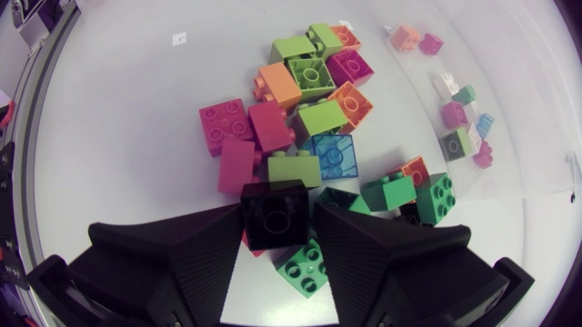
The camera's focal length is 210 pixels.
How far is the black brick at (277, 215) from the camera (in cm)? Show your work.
True span ≈ 3.3 cm
Edge pixels: (242, 219), (309, 213)
Span in pixels = √((309 − 242)² + (219 − 213)²) = 67 px
Distance from the camera = focal length × true span ÷ span in pixels = 210 × 3.3 ÷ 67 = 10.3 cm
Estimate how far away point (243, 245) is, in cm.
13.3
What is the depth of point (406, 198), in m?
0.130
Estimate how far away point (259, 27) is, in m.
0.190
